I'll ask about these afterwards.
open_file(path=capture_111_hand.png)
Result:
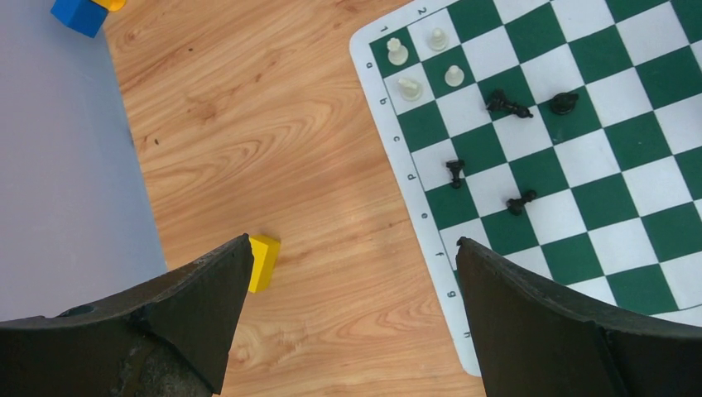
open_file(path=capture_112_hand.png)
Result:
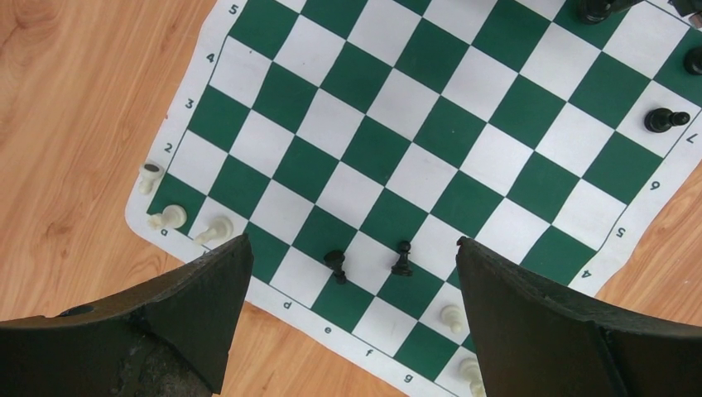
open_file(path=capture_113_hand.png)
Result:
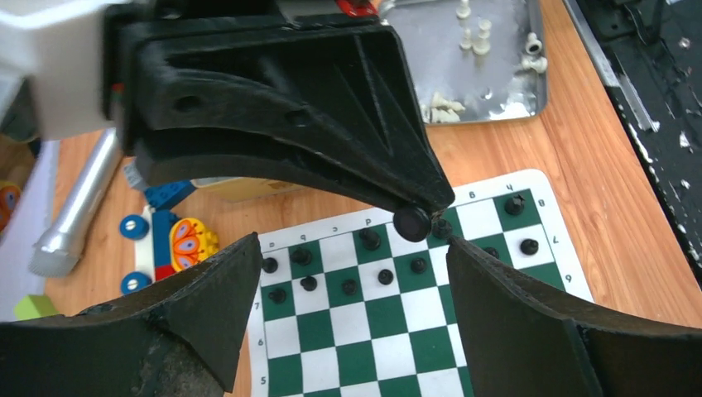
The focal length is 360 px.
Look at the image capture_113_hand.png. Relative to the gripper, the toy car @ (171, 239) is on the left.
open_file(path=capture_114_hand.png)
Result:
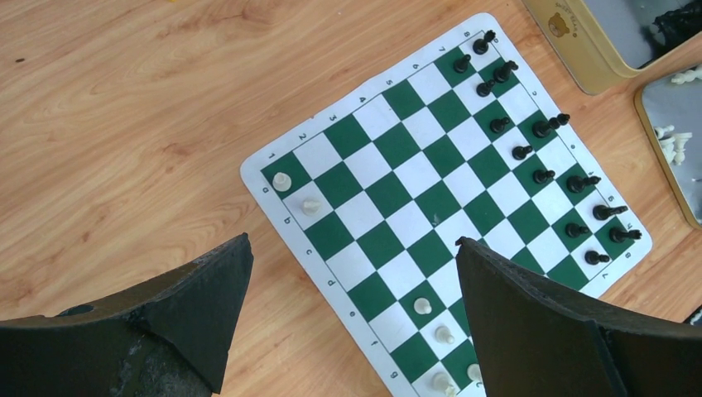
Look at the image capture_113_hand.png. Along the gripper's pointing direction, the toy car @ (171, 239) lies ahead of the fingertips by 131 millimeters.
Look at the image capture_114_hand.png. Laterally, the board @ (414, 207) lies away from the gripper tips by 60 millimeters right.
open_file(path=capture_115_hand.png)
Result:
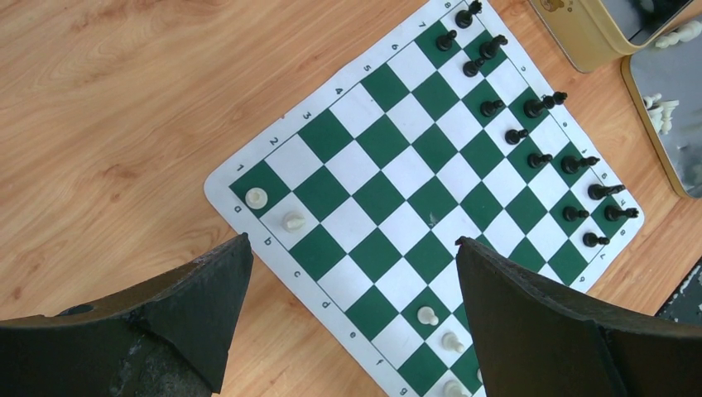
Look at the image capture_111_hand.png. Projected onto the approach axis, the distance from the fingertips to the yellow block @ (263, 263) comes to 88 millimeters.
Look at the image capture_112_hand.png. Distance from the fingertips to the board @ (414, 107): 132 millimeters.
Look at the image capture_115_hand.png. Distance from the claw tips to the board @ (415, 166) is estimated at 204 millimeters.
